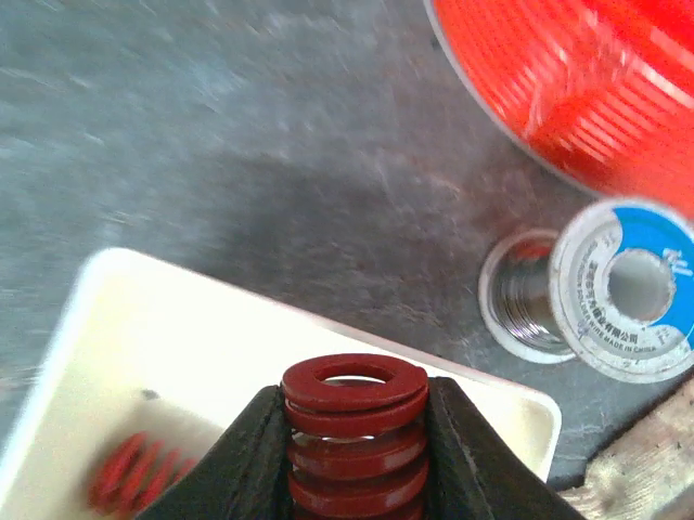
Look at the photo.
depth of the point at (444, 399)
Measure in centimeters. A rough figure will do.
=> 8 centimeters
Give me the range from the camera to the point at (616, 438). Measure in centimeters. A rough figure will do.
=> 20 centimeters
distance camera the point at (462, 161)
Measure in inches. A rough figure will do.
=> 8 inches
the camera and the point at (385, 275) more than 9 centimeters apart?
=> Yep
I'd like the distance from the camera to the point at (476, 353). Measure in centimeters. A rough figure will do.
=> 20 centimeters
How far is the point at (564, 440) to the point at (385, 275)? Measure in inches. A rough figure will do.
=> 5 inches
